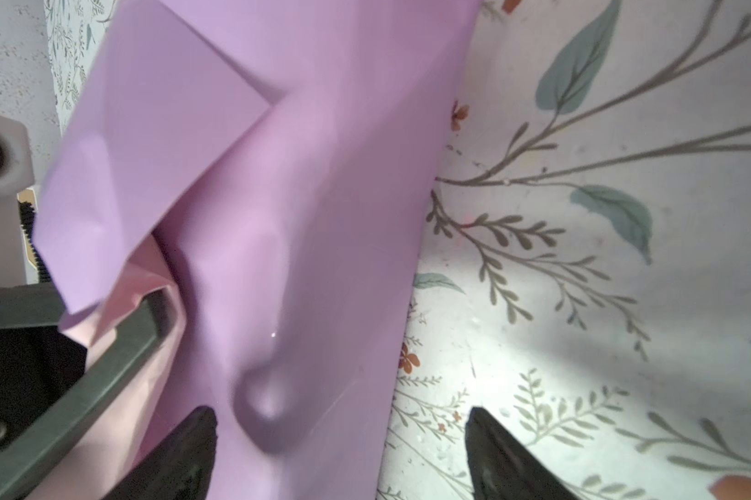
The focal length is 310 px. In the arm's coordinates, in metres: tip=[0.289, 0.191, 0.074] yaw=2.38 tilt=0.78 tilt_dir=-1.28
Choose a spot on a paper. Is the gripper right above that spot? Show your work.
Paper: at (308, 173)
Spot straight below the gripper: (424, 355)
Offset right in the picture: about -0.004 m
Offset up in the picture: about 0.071 m
Picture right, in the arm's axes = (cos(yaw), sin(yaw)) = (cos(2.38), sin(2.38)) = (-0.724, 0.690)
Picture up, in the arm's axes = (-sin(yaw), cos(yaw)) = (-0.690, -0.724)
Move = offset right * picture right + offset up * picture up = -0.004 * (-0.724, 0.690) + 0.071 * (-0.690, -0.724) = (-0.046, -0.054) m
Goal = tip + move = (0.289, 0.191) + (-0.046, -0.054) = (0.243, 0.137) m
Length of the move = sqrt((-0.046)^2 + (-0.054)^2) = 0.071 m
Lined up (within 0.02 m)? 0.071 >= 0.02, so no
